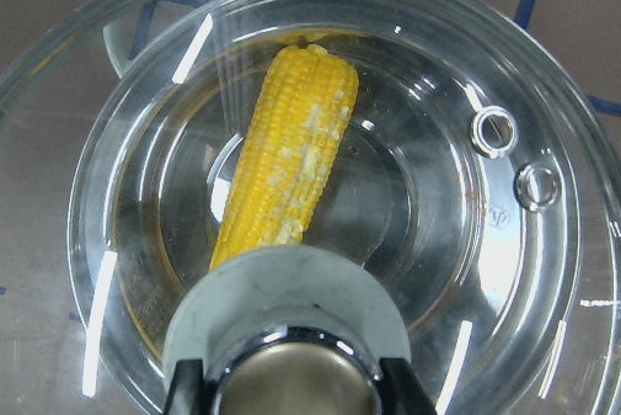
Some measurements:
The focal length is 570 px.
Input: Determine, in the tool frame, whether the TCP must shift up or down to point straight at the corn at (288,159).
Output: up
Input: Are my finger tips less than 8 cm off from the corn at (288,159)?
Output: no
